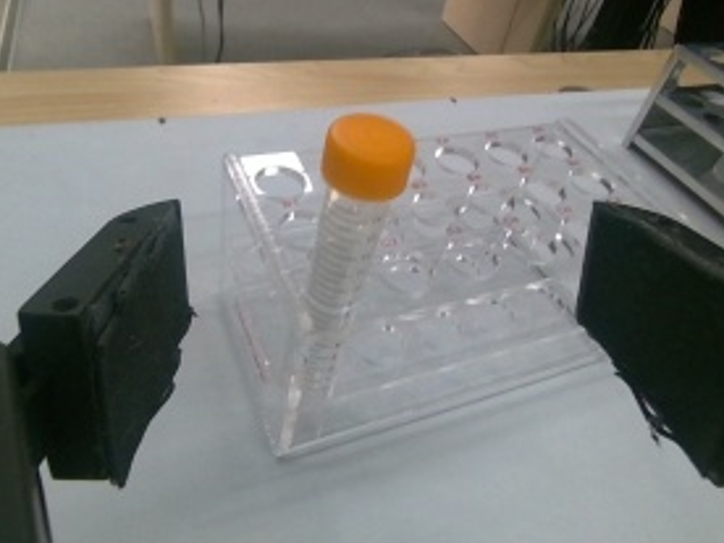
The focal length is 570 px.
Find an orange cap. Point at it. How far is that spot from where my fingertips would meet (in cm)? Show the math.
Where the fingertips would meet: pixel (375, 238), depth ≈ 11.2 cm
Orange cap: pixel (368, 142), depth ≈ 12.8 cm
Forward = object depth − fingertip depth = 12.8 − 11.2 = 1.6 cm
Right of the fingertips ≈ 0.0 cm
Down from the fingertips ≈ -2.1 cm
Total distance = √(forward² + right² + down²) = √(1.6² + 0.0² + (-2.1)²) = 2.6 cm
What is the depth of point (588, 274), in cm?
10.1
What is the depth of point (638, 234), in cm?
8.8
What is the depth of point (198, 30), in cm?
194.6
